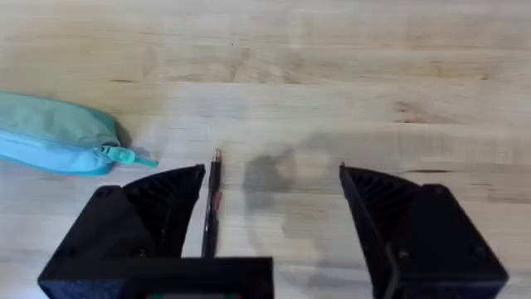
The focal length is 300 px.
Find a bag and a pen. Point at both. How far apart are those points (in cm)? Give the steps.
Bag: at (57, 142), depth ≈ 31.8 cm
Pen: at (211, 207), depth ≈ 38.2 cm
Difference across the image ≈ 17.0 cm
Depth difference = 38.2 - 31.8 = 6.4 cm
Distance = sqrt(difference across the image^2 + depth difference^2) = sqrt(17.0^2 + 6.4^2) = 18.2 cm
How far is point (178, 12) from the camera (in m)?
0.405
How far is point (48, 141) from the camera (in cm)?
31.5
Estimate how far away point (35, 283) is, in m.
0.397
